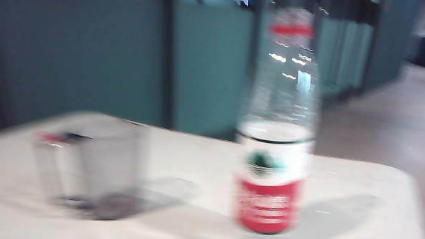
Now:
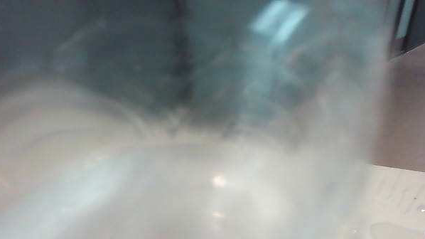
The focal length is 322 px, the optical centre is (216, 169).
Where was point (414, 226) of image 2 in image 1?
[314, 174]
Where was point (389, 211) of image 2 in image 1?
[304, 169]
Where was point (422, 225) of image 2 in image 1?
[318, 173]
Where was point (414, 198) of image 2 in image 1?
[318, 165]
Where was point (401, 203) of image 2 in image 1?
[311, 166]
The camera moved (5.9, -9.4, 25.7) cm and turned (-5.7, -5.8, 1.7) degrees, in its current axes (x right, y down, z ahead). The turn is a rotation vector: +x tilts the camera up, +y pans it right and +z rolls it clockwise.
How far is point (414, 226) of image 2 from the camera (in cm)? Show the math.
Same point in image 1: (314, 174)
Lens distortion: small
Corrected for the turn = (314, 174) rotated by (5.7, 5.8, -1.7) degrees = (351, 138)
Disparity in y = 138 - 226 = -88 px
Pixels from centre = 138 - 169 = -31 px
Depth = (focal length × move down - pixels from centre × move ahead) / disparity = (322 × (-9.4) - (-31) × 25.7) / (-88) = (-3026.8 - (-796.7)) / (-88) = -2230.1 / (-88) = 25.3 cm
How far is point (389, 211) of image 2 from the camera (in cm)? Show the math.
Same point in image 1: (304, 169)
Lens distortion: small
Corrected for the turn = (304, 169) rotated by (5.7, 5.8, -1.7) degrees = (340, 133)
Disparity in y = 133 - 211 = -78 px
Pixels from centre = 133 - 169 = -36 px
Depth = (focal length × move down - pixels from centre × move ahead) / disparity = (322 × (-9.4) - (-36) × 25.7) / (-78) = (-3026.8 - (-925.2)) / (-78) = -2101.6 / (-78) = 26.9 cm
